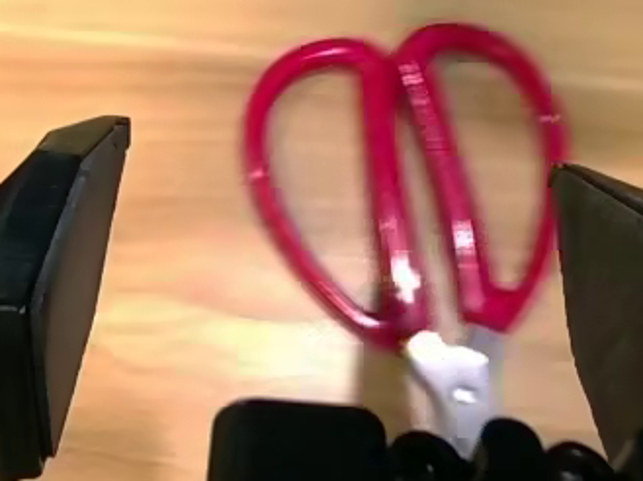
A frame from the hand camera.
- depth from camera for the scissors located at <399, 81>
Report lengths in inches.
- 8.4 inches or so.
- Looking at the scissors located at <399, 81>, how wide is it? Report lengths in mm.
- It's about 89 millimetres across.
